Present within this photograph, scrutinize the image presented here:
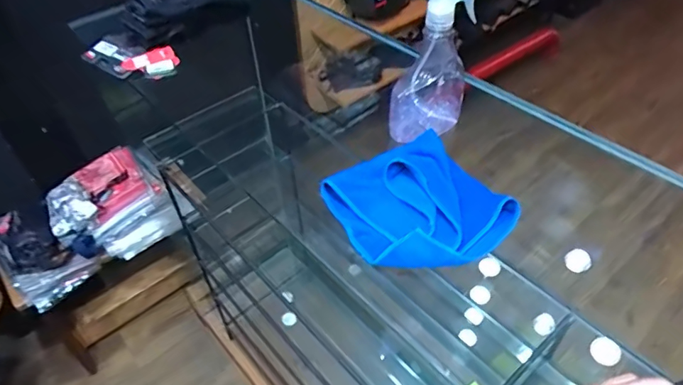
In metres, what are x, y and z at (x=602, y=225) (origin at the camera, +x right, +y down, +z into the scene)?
(1.128, 0.143, 2.074)

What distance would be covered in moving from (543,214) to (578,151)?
1.538 feet

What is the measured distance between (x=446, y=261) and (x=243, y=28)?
893 millimetres

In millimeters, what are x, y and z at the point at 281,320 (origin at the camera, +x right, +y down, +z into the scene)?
(-197, 421, 1576)

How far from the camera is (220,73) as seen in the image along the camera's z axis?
4.459 feet

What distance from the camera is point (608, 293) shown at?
1779 millimetres

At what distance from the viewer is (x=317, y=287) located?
1.83 meters

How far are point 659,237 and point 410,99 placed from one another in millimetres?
1682

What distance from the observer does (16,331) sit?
1.68 metres

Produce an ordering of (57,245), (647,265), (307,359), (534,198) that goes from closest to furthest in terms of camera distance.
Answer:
1. (57,245)
2. (307,359)
3. (647,265)
4. (534,198)

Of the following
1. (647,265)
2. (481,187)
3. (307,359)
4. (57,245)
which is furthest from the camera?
(647,265)

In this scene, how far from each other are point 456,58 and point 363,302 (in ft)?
4.63

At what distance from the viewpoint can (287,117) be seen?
143.3cm

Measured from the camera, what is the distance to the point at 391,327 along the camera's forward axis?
1.85 metres

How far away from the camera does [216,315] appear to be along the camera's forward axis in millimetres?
1667

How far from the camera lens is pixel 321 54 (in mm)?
2098

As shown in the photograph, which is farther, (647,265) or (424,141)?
(647,265)

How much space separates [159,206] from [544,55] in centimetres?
223.2

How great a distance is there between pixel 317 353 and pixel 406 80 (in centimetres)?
117.0

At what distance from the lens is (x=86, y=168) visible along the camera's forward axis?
1.46 meters

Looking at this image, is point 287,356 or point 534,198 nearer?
point 287,356

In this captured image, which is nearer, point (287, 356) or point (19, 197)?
point (19, 197)

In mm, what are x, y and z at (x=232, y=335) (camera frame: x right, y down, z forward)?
(-361, 474, 1588)
